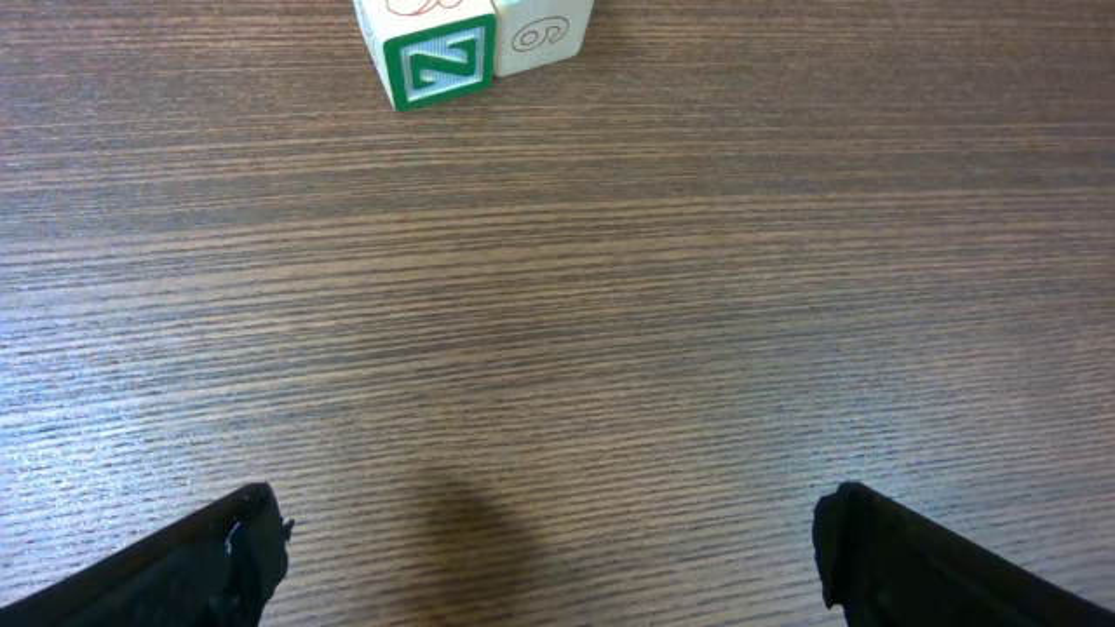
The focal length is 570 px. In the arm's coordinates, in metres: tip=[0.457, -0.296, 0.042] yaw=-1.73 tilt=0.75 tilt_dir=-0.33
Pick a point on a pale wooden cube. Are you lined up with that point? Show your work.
Pale wooden cube: at (427, 35)
Spot straight below the gripper: (523, 503)
Offset right in the picture ≈ -0.029 m
Offset up in the picture ≈ 0.111 m
Picture right, in the arm's axes = (cos(yaw), sin(yaw)) = (cos(-1.73), sin(-1.73)) = (-0.159, -0.987)
Picture up, in the arm's axes = (-sin(yaw), cos(yaw)) = (0.987, -0.159)
Move = offset right × picture right + offset up × picture up = -0.029 × (-0.159, -0.987) + 0.111 × (0.987, -0.159) = (0.114, 0.011) m
Goal = tip + move = (0.457, -0.296) + (0.114, 0.011) = (0.571, -0.285) m
Distance to move = √(0.114² + 0.011²) = 0.115 m
Lined up (within 0.02 m)? 0.115 ≥ 0.02, so no
